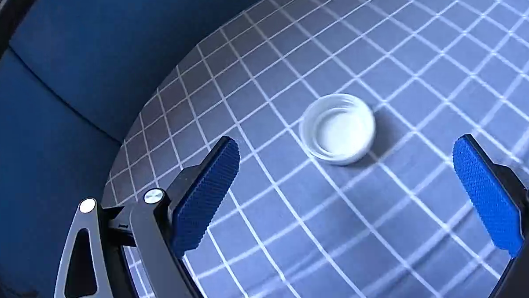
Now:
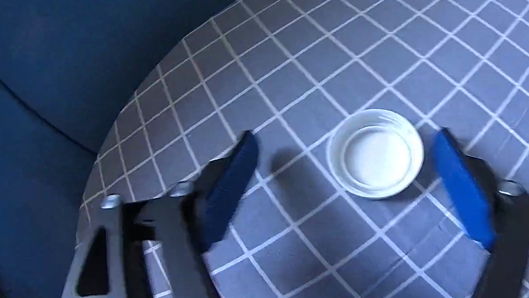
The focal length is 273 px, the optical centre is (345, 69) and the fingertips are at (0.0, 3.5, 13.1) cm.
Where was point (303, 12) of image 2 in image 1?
[294, 20]
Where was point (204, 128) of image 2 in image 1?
[211, 115]
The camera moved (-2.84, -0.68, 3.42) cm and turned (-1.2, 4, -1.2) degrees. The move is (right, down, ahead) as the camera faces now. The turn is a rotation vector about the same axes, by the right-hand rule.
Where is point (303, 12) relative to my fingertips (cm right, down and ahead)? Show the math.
Match in image 1: (294, 20)
Lens distortion: small
Without the rotation = (294, 20) rotated by (1.2, -4, 1.2) degrees = (275, 12)
Parallax in x = 275 - 303 = -28 px
Pixels from centre = 275 - 345 = -70 px
Depth = (focal length * move right - pixels from centre * move ahead) / parallax = (273 * (-2.84) - (-70) * 3.42) / (-28) = (-775.32 - (-239.4)) / (-28) = -535.92 / (-28) = 19.1 cm
Right of the camera = (x - centre x) * depth / focal length = (303 - 345) * 19.1 / 273 = -2.9 cm
Down from the camera = (y - centre y) * depth / focal length = (12 - 69) * 19.1 / 273 = -4.0 cm
From the fingertips = (right, down, depth) - fingertips = (-2.9, -4.0, 19.1) - (0.0, 3.5, 13.1) = (-2.9, -7.5, 6.0) cm
Between the fingers? no
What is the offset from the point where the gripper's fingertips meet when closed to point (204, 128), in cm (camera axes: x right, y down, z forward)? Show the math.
Match in image 1: (211, 115)
Lens distortion: too large to triangulate
Depth by eye ≈ 13.8 cm
Right of the camera ≈ -8.0 cm
Down from the camera ≈ 3.4 cm
From the fingertips = (right, down, depth) - fingertips = (-8.0, 3.4, 13.8) - (0.0, 3.5, 13.1) = (-8.0, -0.1, 0.7) cm
Between the fingers? no
